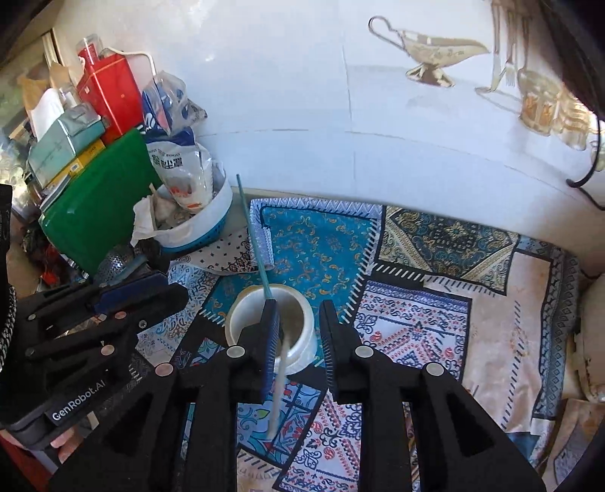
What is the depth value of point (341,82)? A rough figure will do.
23 cm

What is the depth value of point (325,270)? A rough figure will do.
36 cm

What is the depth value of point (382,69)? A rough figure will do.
19 cm

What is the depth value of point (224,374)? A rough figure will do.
7 cm

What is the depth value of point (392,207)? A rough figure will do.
33 cm

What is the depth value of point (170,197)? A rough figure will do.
43 cm

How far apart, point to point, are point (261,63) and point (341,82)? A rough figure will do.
11 cm

